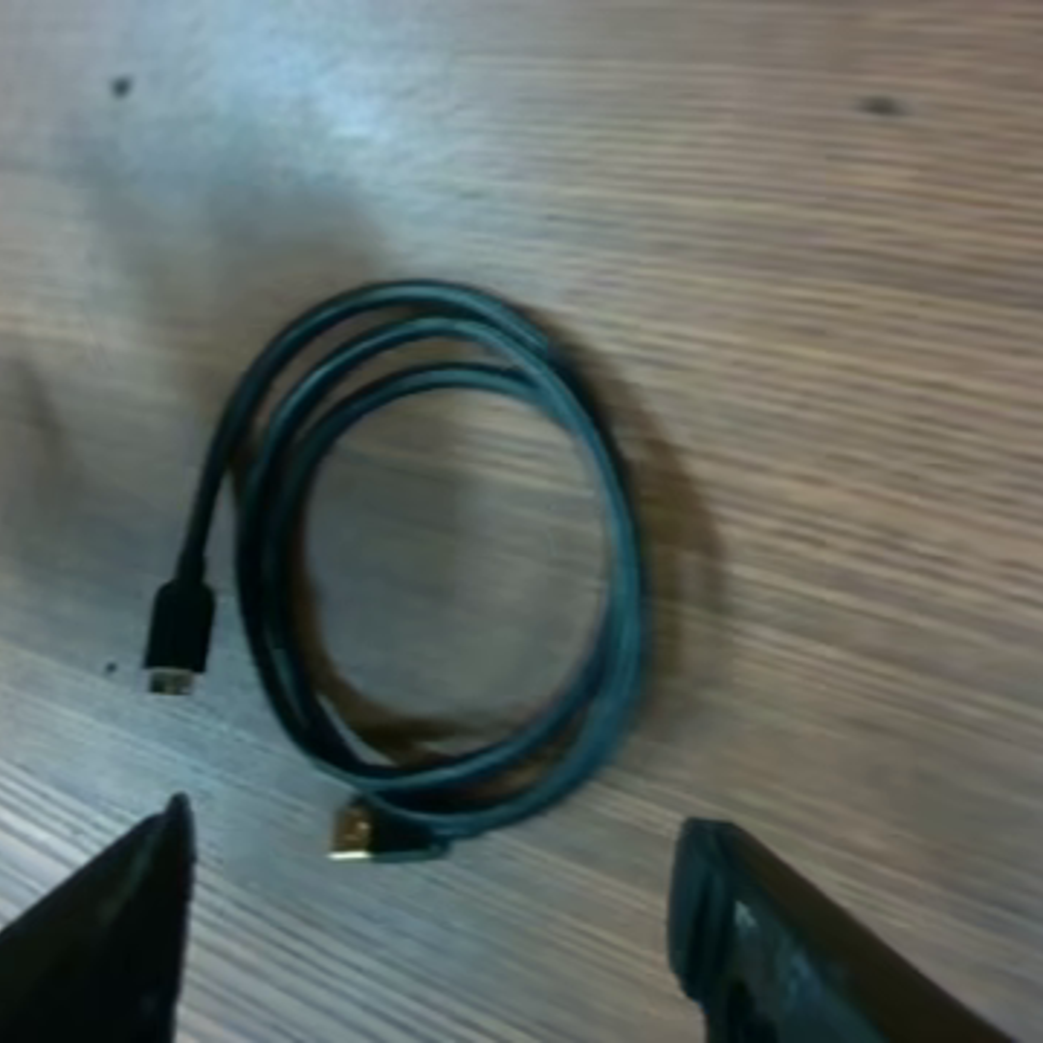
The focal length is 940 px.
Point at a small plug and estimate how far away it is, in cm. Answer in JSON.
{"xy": [186, 604], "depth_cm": 22.3}
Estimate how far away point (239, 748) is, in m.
0.244
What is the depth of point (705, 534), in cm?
19.0
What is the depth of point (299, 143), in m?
0.217
